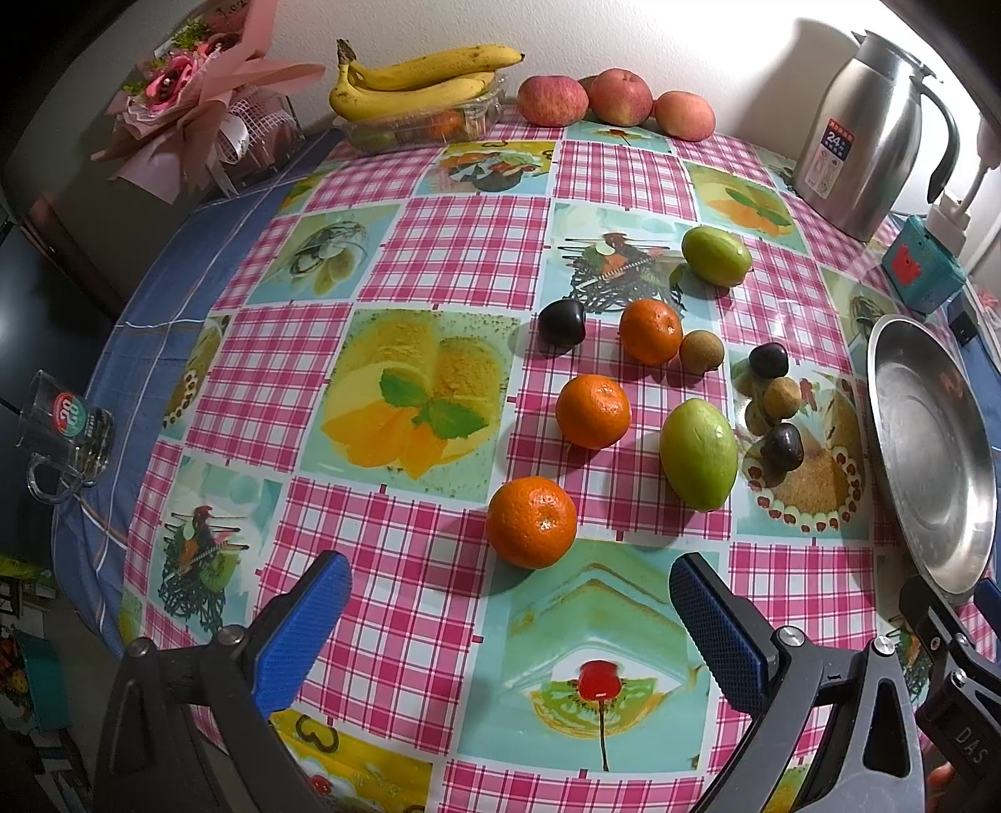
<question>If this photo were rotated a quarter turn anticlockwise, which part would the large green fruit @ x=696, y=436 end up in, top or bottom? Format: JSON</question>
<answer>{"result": "top"}</answer>
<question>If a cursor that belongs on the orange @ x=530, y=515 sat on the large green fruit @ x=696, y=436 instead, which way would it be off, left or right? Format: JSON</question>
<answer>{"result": "right"}</answer>
